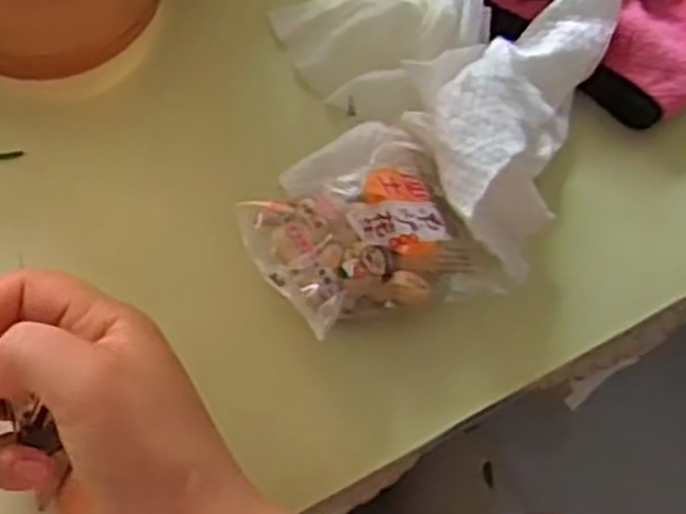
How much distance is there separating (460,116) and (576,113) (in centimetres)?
8.7

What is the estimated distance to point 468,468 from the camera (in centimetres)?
86.3

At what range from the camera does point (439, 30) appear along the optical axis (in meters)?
0.41

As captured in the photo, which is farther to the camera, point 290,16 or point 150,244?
point 290,16

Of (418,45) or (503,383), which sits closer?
(503,383)

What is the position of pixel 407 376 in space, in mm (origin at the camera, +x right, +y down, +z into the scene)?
(24, 50, 374)

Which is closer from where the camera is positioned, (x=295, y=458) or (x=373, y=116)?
(x=295, y=458)

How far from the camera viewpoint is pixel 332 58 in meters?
0.42

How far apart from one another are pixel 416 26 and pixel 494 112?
0.204 feet

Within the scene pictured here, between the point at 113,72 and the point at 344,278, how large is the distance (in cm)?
16.2

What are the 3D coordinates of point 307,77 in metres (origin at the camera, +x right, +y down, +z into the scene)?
(-0.020, -0.086, 0.426)

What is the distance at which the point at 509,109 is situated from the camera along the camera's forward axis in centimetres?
38.9

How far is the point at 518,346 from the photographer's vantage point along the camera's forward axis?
378 millimetres

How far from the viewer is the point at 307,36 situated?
1.423 ft

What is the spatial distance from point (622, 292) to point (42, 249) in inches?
9.90

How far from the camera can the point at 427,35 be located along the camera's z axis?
0.41m

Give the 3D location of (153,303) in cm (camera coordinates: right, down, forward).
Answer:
(-8.4, 2.0, 37.4)

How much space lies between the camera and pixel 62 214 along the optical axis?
381 millimetres

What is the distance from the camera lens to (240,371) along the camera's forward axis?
0.37 metres

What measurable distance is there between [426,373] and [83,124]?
19.4 cm

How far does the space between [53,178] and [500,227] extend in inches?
7.96
